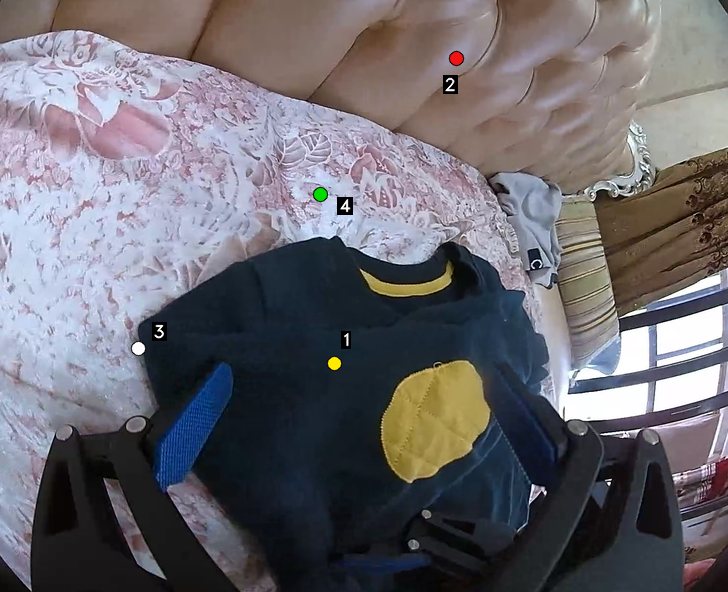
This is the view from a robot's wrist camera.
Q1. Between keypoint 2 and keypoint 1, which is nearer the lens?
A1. Keypoint 1.

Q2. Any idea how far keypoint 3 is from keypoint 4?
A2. 6.3 inches.

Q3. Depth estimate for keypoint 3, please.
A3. 3.6 inches.

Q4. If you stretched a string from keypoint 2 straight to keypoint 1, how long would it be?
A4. 12.2 inches.

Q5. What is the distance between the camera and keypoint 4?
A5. 8.2 inches.

